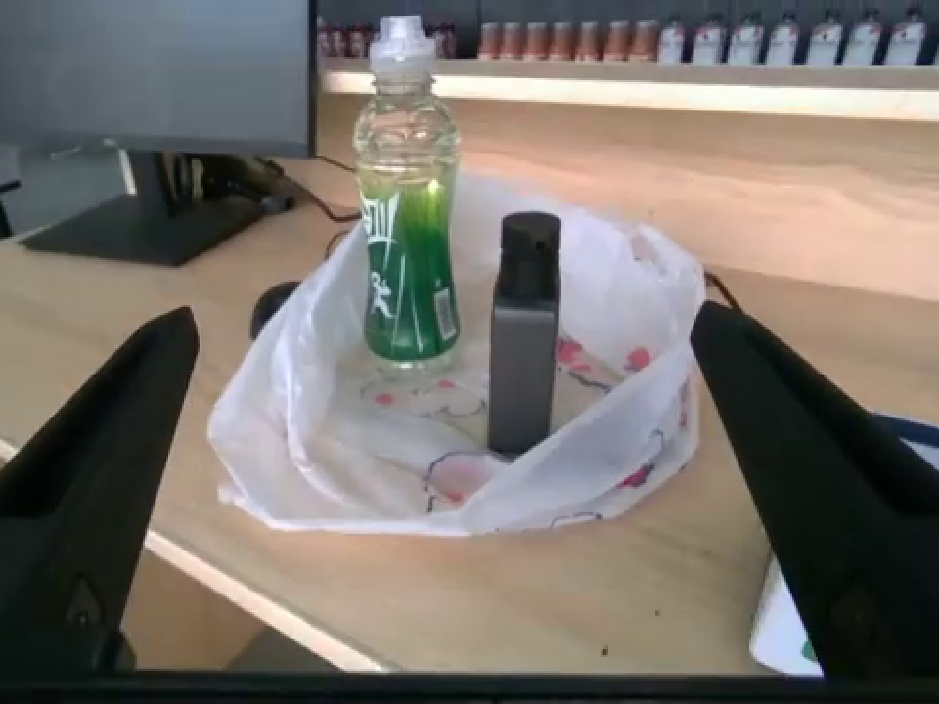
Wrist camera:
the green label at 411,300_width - 5.4 cm.
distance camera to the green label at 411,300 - 44.1 cm.
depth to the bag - 37.3 cm.
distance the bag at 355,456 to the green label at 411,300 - 12.2 cm.
